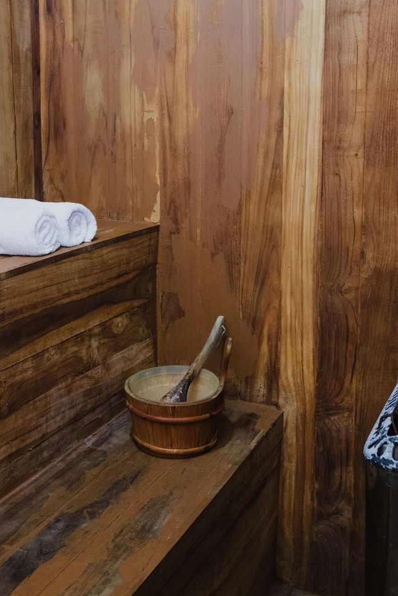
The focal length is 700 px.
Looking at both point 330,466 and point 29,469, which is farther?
point 330,466

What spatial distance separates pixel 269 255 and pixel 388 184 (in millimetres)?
398

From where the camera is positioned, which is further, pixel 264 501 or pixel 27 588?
pixel 264 501

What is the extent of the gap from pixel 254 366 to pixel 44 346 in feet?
2.29

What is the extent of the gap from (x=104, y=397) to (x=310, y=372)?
1.98 ft

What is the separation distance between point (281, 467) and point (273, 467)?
2.6 inches

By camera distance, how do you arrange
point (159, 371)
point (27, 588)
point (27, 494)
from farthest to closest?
point (159, 371)
point (27, 494)
point (27, 588)

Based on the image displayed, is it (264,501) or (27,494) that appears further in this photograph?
(264,501)

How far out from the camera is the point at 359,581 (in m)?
2.13

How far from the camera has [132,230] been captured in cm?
206

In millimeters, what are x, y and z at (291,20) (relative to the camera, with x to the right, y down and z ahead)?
(254, -762, 1864)

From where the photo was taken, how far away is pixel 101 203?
223 centimetres

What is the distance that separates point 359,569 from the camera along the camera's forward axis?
212cm

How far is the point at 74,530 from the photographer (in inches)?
61.1

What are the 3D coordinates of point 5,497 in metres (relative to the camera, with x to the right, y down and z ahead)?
(-0.46, 0.47, 1.68)

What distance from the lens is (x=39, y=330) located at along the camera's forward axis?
171 cm

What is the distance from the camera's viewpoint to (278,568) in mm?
2244

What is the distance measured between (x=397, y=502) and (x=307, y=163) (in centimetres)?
95

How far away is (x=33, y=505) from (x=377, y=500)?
78cm

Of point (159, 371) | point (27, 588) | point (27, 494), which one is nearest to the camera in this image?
point (27, 588)

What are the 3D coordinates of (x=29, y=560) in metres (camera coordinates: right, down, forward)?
(-0.35, 0.53, 1.46)

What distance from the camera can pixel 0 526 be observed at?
62.1 inches

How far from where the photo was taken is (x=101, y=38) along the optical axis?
2.11 metres
